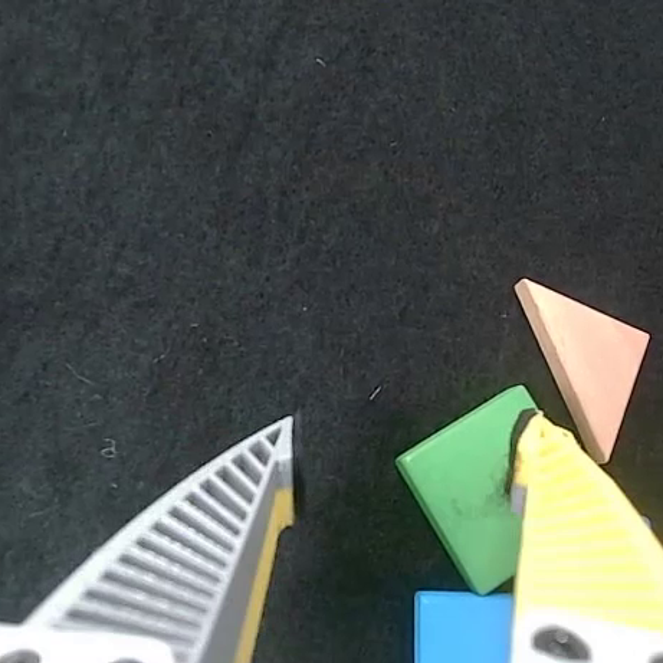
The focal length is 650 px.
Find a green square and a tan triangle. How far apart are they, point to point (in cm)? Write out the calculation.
Green square: at (456, 482), depth ≈ 15.1 cm
Tan triangle: at (587, 361), depth ≈ 16.4 cm
Offset across the image ≈ 4.4 cm
Depth offset = 16.4 - 15.1 = 1.3 cm
Distance = sqrt(offset across the image^2 + depth offset^2) = sqrt(4.4^2 + 1.3^2) = 4.6 cm
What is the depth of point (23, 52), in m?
0.171
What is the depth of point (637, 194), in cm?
17.7
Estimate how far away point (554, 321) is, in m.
0.166
